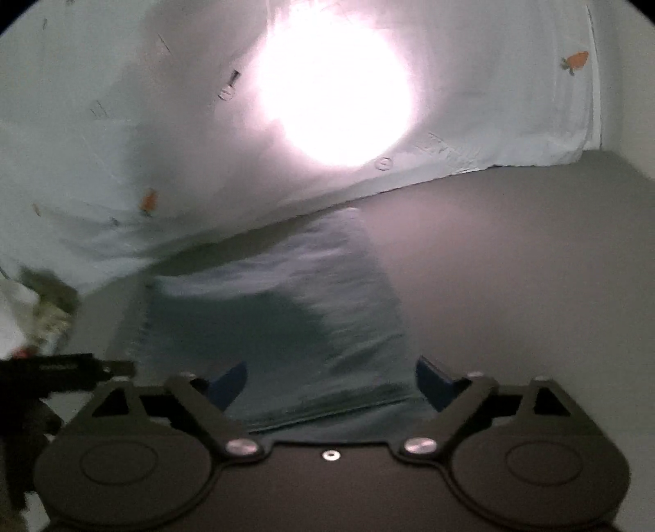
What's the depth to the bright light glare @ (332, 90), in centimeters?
38.6cm, roughly.

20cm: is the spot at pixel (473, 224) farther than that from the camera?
Yes

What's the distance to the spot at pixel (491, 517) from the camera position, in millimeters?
The depth is 34mm.

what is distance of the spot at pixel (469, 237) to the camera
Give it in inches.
The camera is 13.5in from the spot at pixel (469, 237).

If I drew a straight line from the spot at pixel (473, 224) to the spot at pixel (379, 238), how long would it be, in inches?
Straight line: 5.0in.

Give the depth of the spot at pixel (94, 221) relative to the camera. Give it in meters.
Its depth is about 0.548m.

